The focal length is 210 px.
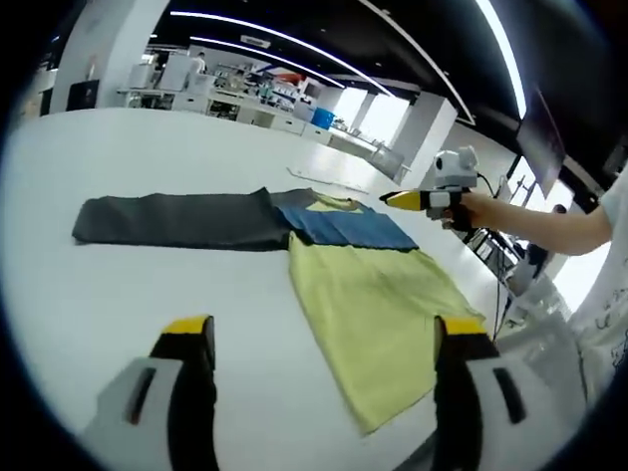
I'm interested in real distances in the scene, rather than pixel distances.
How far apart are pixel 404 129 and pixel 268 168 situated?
478.3cm

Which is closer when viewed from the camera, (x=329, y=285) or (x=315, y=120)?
(x=329, y=285)

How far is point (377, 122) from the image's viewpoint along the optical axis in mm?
5316

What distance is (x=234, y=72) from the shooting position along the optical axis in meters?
4.191

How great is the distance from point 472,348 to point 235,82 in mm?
6279

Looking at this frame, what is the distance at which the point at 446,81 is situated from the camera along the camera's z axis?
2.449 metres

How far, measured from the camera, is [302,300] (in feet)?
0.733

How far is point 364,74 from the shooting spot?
4.334m

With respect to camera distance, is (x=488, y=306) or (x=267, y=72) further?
(x=267, y=72)

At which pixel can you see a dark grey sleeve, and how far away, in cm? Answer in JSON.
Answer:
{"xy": [174, 220], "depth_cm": 23.0}

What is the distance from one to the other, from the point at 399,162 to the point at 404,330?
3.023m

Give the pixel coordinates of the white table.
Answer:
(115, 296)

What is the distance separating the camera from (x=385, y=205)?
0.651m

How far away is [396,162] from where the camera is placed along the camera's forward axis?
279.3 centimetres

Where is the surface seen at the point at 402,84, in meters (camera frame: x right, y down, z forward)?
(2.224, -3.883, 3.982)

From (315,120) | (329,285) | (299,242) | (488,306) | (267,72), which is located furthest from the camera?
(267,72)

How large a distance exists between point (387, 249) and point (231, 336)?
329 mm

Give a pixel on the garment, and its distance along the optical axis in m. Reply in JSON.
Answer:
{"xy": [374, 296], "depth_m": 0.272}

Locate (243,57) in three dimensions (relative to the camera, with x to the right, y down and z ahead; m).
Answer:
(-2.129, -5.134, 4.165)

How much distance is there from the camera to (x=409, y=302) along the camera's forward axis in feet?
0.949
